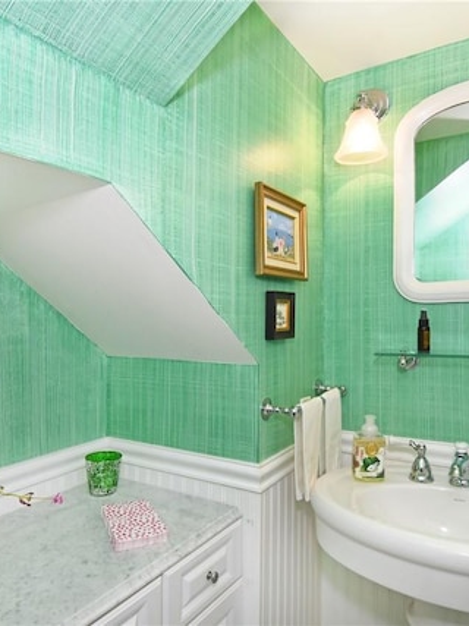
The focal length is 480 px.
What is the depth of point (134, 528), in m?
1.163
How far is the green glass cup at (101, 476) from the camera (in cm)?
146.0
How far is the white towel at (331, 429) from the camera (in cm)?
158.1
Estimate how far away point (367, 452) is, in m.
1.459
